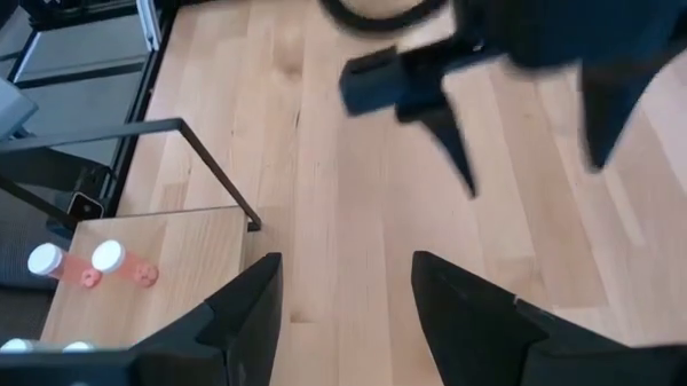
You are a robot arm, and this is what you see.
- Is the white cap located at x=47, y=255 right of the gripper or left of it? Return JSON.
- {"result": "left"}
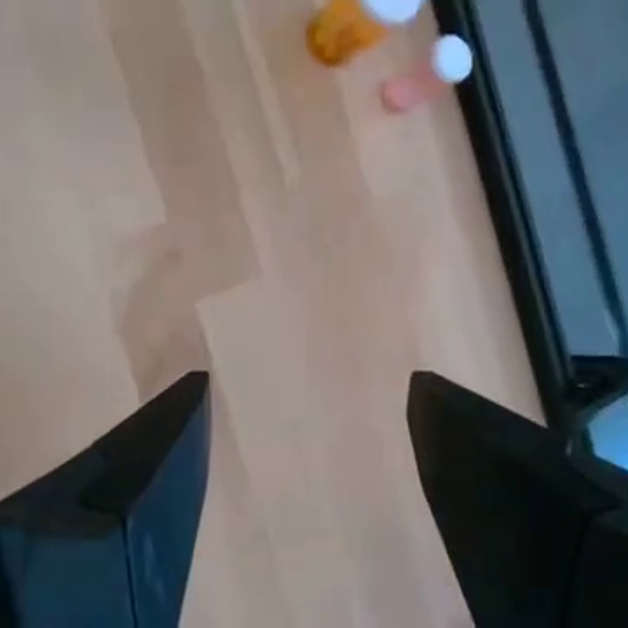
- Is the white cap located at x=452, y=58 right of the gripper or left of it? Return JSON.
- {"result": "right"}
